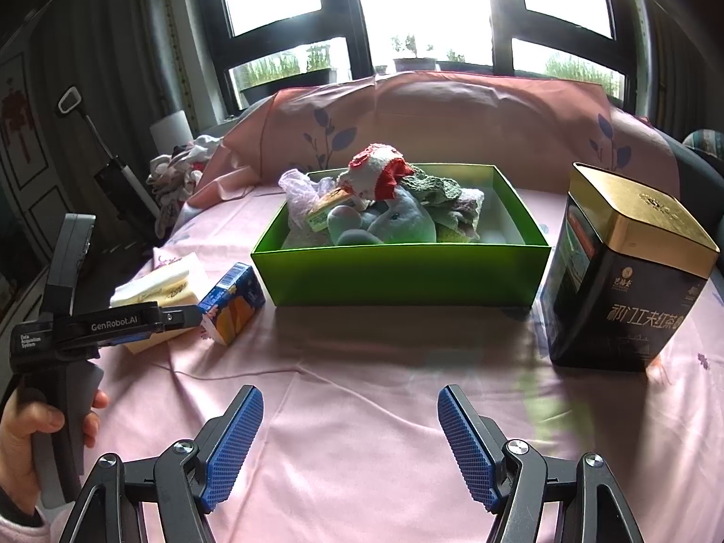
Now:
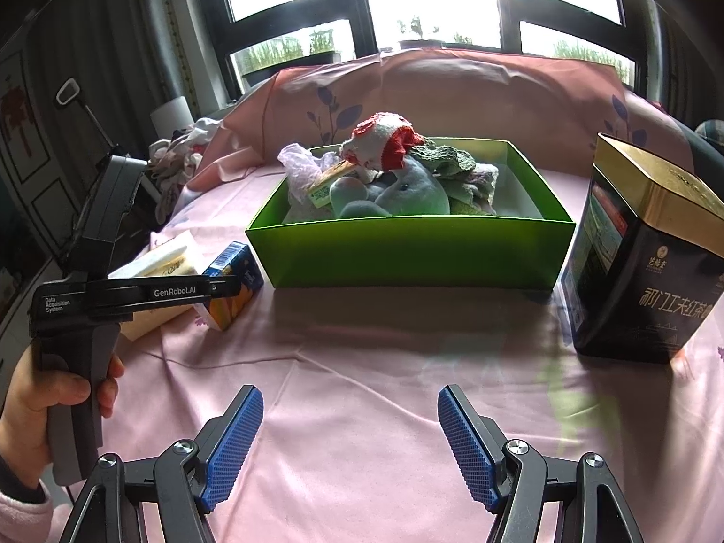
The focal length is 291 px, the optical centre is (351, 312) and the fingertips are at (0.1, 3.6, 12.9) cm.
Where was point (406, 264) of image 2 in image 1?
[396, 285]
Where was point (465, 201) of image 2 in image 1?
[451, 227]
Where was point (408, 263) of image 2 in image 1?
[398, 285]
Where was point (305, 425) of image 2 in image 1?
[305, 430]
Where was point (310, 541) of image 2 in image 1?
[311, 532]
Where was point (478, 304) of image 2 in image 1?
[460, 321]
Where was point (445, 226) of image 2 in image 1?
[432, 253]
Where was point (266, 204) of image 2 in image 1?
[268, 229]
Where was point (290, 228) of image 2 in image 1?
[291, 253]
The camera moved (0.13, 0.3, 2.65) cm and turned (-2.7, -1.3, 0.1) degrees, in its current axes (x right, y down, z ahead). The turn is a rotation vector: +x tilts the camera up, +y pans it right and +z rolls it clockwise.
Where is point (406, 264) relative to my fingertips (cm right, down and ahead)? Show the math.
Match in image 1: (396, 285)
Lens distortion: small
With the camera's turn undone = (396, 285) rotated by (2.7, 1.3, -0.1) degrees = (403, 271)
Parallax in y = 271 - 264 = 7 px, too small to triangulate
Depth ≈ 22.8 cm
Right of the camera ≈ 4.4 cm
Down from the camera ≈ -3.9 cm
Offset = (right, down, depth) - fingertips = (4.4, -3.9, 22.8) - (0.1, 3.6, 12.9) = (4.3, -7.5, 9.9) cm
Is that point where the fingertips would close? no
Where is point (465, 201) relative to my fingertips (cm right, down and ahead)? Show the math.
Match in image 1: (451, 227)
Lens distortion: too large to triangulate
Depth ≈ 22.7 cm
Right of the camera ≈ 10.0 cm
Down from the camera ≈ -9.8 cm
Offset = (right, down, depth) - fingertips = (10.0, -9.8, 22.7) - (0.1, 3.6, 12.9) = (9.9, -13.4, 9.8) cm
Is that point where the fingertips would close? no
